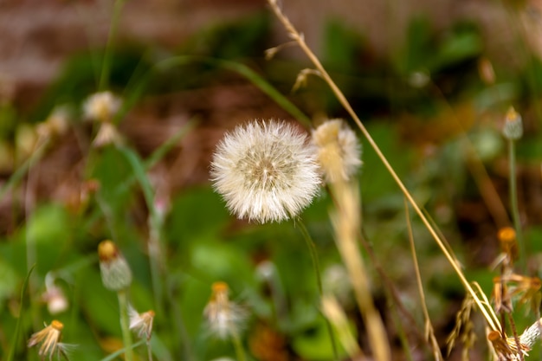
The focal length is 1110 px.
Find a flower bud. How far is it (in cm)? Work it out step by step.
Pixel: (113, 267)
Endpoints: (104, 241), (122, 290)
Size in pixels = √((122 − 104)² + (290 − 241)²) = 52 px
Real size ≈ 1.8 cm
Distance = focal length × real size ÷ size in pixels = 1110 × 1.8 ÷ 52 = 38.4 cm
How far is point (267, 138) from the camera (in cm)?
35.7
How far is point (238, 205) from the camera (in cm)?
34.9
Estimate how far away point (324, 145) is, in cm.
39.9
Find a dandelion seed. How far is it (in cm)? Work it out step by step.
Pixel: (265, 171)
Endpoints: (213, 156), (319, 187)
Size in pixels = √((319 − 213)² + (187 − 156)²) = 110 px
Real size ≈ 3.5 cm
Distance = focal length × real size ÷ size in pixels = 1110 × 3.5 ÷ 110 = 35.3 cm
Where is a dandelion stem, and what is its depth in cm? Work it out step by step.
Pixel: (515, 202)
Endpoints: (510, 139), (524, 271)
Size in pixels = √((524 − 510)² + (271 − 139)²) = 133 px
Real size ≈ 4.9 cm
Distance = focal length × real size ÷ size in pixels = 1110 × 4.9 ÷ 133 = 40.9 cm
